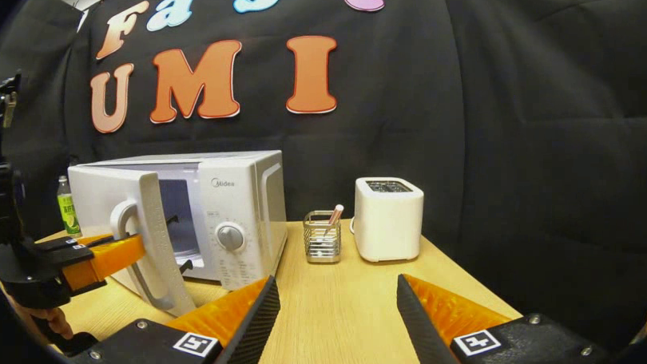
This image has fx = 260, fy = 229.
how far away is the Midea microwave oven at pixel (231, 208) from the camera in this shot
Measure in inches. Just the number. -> 12.5
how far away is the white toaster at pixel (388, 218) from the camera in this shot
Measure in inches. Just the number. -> 16.7
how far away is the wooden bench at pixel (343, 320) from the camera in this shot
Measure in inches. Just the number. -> 11.9
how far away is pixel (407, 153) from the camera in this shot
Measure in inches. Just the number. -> 30.2
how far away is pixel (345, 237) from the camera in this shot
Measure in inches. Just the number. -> 23.5
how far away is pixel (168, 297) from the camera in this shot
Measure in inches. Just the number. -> 9.1
